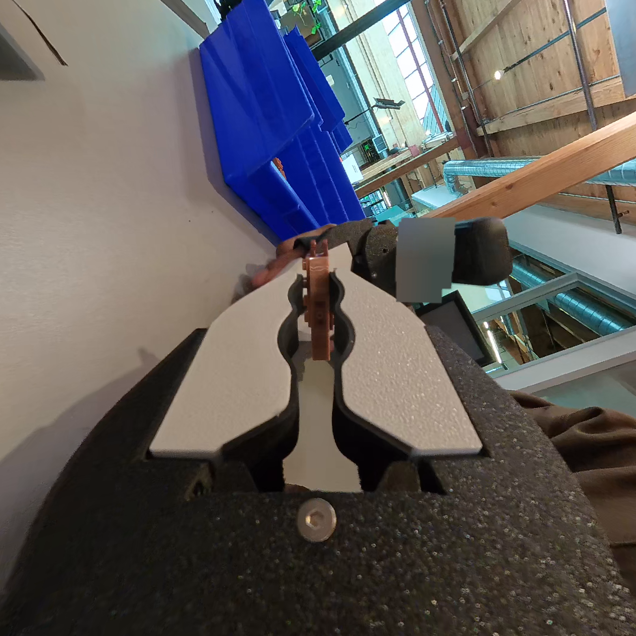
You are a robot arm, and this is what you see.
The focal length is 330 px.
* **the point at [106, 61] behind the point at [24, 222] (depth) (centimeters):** 8.6
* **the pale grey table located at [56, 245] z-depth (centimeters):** 12.4
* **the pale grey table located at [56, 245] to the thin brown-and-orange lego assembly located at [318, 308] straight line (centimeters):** 10.3
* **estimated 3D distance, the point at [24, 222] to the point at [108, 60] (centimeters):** 16.5
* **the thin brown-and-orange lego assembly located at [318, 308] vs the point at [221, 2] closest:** thin brown-and-orange lego assembly located at [318, 308]
